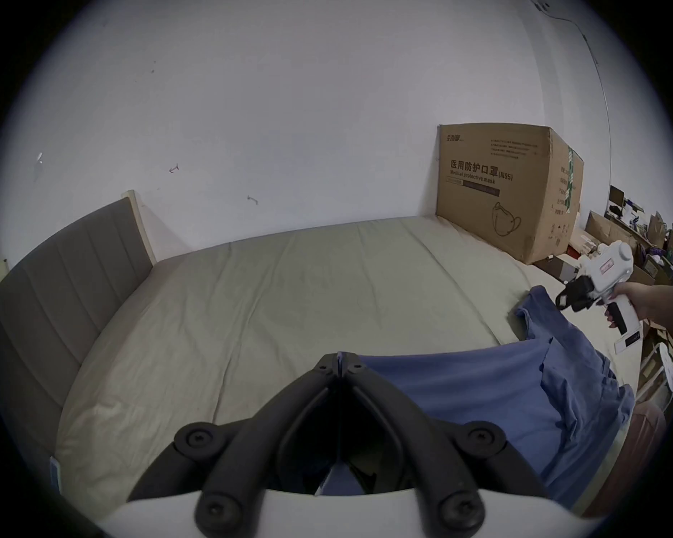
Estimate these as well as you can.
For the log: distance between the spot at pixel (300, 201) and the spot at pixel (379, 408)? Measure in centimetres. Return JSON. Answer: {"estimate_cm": 88.1}
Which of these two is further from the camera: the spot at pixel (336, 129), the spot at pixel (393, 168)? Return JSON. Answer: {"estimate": "spot at pixel (393, 168)"}
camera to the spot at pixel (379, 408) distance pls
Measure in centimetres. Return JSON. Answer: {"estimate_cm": 6.3}
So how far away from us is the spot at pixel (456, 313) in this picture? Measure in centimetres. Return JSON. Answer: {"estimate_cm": 37.4}
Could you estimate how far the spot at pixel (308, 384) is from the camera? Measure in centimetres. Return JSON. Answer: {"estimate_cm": 7.8}
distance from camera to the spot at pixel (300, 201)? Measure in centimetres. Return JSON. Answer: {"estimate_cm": 85.4}
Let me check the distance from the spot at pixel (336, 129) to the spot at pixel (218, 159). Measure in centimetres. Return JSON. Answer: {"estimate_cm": 50.6}
